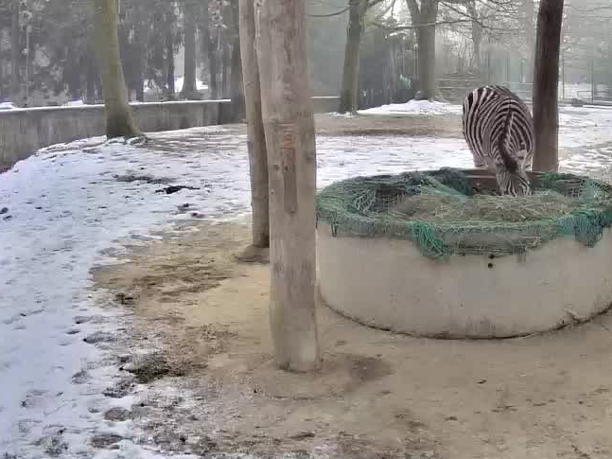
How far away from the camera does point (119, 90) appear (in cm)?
1716

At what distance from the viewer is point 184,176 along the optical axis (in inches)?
509

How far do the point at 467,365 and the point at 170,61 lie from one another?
26.3 metres

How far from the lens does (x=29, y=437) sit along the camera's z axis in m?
4.34

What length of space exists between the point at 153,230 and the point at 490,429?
19.9ft

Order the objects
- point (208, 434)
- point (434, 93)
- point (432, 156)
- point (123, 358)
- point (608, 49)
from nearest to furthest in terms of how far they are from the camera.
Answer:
point (208, 434)
point (123, 358)
point (432, 156)
point (434, 93)
point (608, 49)

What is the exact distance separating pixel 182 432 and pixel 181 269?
139 inches

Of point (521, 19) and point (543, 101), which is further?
point (521, 19)

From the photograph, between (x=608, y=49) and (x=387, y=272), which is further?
(x=608, y=49)

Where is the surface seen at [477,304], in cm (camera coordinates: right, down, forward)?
(119, 52, 548)

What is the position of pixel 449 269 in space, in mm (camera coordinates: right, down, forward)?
(994, 275, 5463)

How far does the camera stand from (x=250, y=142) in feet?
25.7

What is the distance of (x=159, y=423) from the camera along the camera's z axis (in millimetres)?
4456

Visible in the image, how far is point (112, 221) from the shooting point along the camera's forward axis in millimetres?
10022

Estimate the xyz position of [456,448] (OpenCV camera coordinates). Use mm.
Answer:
(765, 1109, 4039)

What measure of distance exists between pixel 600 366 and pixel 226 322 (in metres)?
2.74

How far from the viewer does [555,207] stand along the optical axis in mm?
6175

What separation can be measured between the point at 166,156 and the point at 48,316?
8.97m

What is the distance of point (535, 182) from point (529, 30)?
22202 mm

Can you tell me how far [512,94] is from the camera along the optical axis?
897 centimetres

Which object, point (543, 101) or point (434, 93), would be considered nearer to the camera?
point (543, 101)

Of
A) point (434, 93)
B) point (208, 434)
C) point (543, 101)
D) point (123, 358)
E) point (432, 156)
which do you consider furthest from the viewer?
point (434, 93)

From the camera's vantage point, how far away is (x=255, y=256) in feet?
26.1
